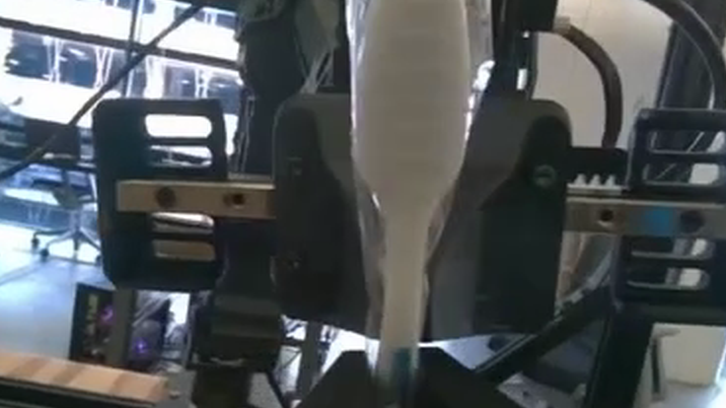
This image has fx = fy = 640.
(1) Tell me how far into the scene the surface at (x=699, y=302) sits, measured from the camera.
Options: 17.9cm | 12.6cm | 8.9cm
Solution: 17.9cm
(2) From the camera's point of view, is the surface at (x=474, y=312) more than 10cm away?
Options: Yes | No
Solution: Yes
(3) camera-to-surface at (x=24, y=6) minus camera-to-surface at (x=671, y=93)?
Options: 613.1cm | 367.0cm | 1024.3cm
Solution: 367.0cm
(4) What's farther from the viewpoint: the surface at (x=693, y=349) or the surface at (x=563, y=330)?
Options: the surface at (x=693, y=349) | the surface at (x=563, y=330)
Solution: the surface at (x=693, y=349)
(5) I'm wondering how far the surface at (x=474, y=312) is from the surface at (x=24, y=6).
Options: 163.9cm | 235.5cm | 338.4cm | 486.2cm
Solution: 486.2cm
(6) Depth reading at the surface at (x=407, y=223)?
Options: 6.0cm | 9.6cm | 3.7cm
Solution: 9.6cm
